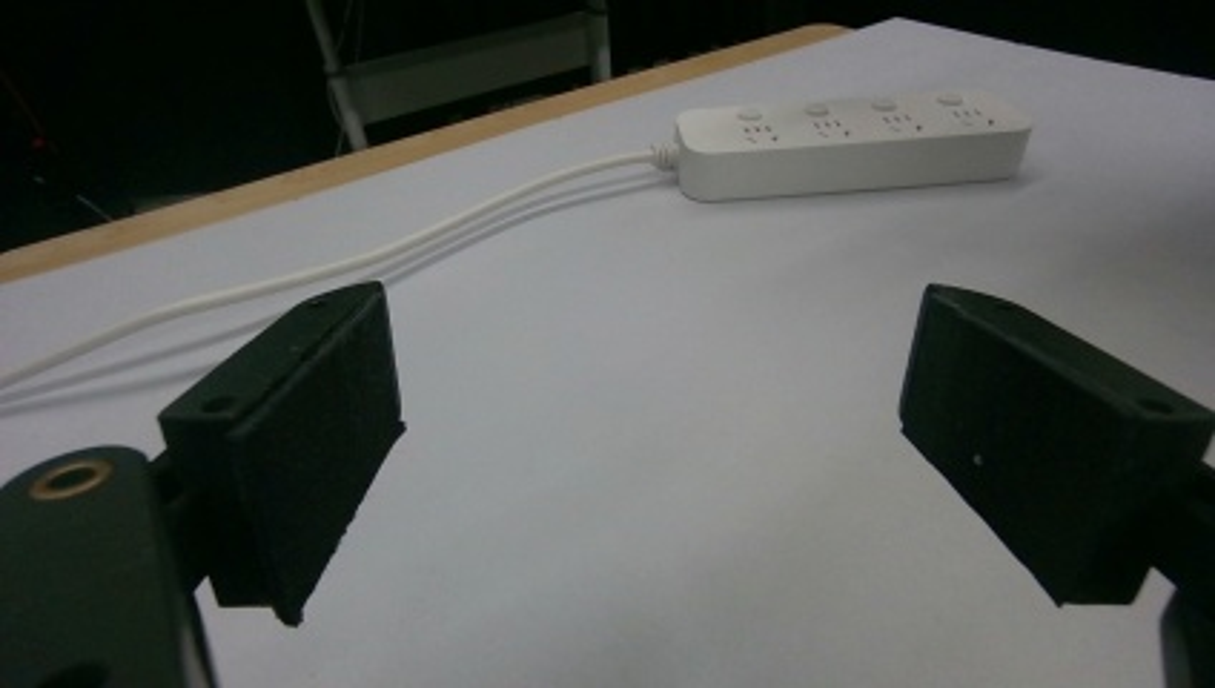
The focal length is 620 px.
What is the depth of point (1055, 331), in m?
0.085
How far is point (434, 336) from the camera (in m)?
0.286
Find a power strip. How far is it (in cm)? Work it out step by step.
Location: (918, 139)
Edges: (679, 157), (1031, 131)
Size in pixels = sqrt((1031 - 679)^2 + (157 - 131)^2) = 353 px
True size ≈ 19.8 cm
Distance = focal length * true size / size in pixels = 620 * 19.8 / 353 = 34.8 cm
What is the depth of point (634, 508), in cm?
20.8
